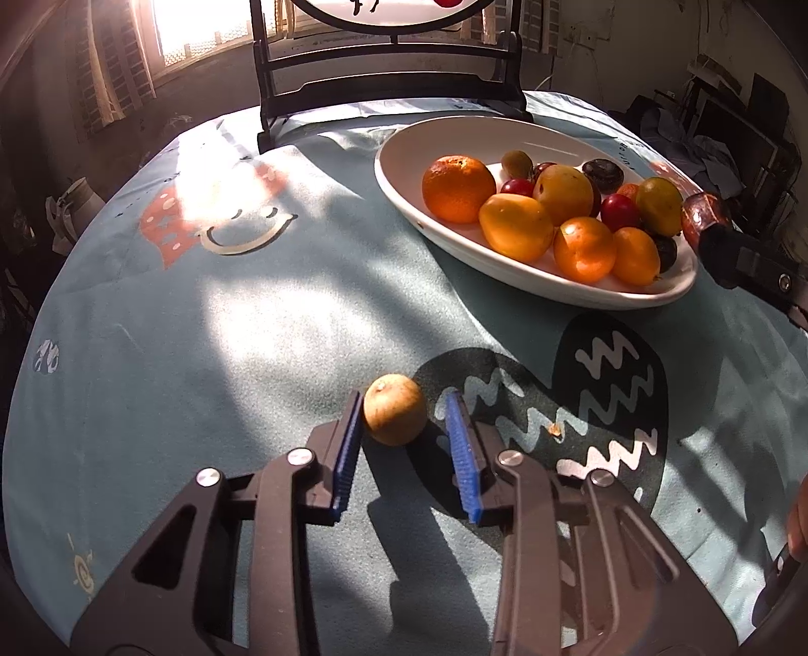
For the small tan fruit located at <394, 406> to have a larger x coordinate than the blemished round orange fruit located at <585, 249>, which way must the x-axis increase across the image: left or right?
left
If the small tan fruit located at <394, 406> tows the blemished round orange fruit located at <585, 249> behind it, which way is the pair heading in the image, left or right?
left
